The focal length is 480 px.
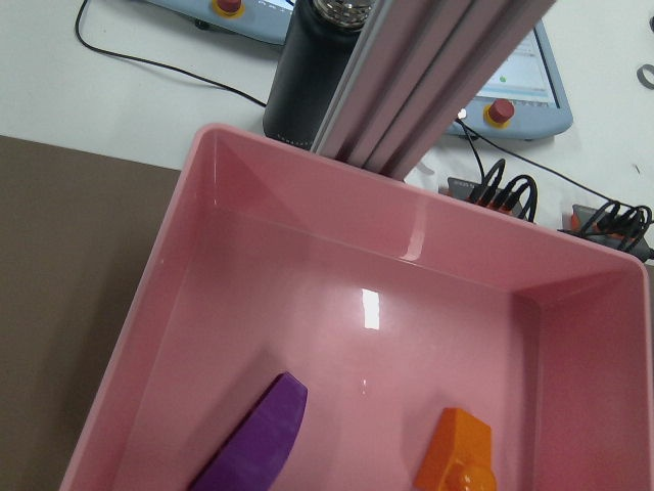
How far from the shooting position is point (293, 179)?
32.2 centimetres

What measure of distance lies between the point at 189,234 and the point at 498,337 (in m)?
0.265

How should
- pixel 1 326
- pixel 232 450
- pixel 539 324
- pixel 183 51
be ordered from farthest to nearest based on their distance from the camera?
pixel 183 51 > pixel 539 324 > pixel 1 326 > pixel 232 450

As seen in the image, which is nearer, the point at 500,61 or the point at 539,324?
the point at 500,61

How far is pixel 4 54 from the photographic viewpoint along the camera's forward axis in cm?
49.9

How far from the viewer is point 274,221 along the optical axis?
0.380 m

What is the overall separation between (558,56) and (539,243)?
53.1 centimetres

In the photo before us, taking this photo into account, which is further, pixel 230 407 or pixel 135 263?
pixel 135 263

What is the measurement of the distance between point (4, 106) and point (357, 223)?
391mm

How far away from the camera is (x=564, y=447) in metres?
0.356

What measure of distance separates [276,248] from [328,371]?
0.339 feet

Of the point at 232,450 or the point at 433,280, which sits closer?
the point at 232,450

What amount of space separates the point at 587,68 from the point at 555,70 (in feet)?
0.388

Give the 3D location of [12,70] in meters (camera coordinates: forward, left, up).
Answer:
(0.495, 0.330, 0.187)

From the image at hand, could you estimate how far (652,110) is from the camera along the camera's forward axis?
0.745 metres

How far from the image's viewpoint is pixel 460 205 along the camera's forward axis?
315 mm

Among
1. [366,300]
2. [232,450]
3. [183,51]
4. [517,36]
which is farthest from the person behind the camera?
[183,51]

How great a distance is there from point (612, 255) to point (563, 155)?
1.215ft

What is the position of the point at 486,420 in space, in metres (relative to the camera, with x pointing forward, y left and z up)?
(0.375, -0.126, -0.136)

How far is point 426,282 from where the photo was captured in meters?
0.402

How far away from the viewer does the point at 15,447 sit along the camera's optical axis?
0.289m

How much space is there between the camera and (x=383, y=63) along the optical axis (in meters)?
0.226

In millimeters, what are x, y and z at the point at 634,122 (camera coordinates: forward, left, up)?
(723, -468, 193)
